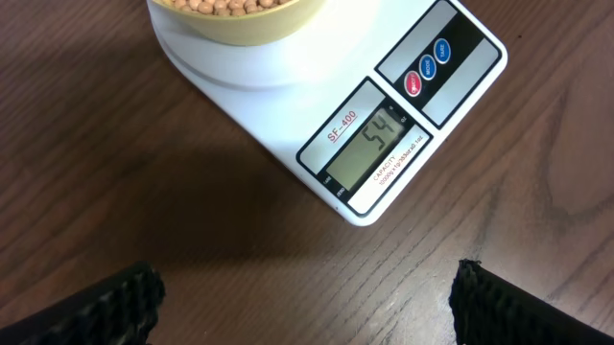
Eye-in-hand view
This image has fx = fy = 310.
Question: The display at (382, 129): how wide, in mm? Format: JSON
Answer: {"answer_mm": 19}

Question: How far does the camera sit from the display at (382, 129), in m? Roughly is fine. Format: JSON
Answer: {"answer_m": 0.19}

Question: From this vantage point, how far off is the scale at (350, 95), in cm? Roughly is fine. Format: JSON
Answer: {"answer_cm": 19}

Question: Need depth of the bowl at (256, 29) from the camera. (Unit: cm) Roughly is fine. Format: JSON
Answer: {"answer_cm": 15}

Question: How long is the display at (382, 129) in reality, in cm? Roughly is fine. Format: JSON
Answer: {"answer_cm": 5}

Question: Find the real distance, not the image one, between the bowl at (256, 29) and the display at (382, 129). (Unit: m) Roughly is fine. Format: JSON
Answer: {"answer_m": 0.09}

